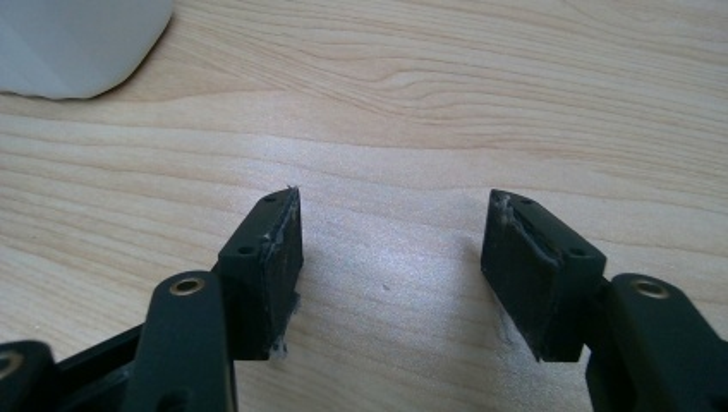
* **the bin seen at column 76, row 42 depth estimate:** 11.9 centimeters
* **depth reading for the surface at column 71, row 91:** 13.1 centimeters
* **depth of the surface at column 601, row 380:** 6.3 centimeters
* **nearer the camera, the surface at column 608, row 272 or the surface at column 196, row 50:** the surface at column 608, row 272
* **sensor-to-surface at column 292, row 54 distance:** 15.2 centimeters
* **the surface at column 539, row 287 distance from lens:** 7.1 centimeters
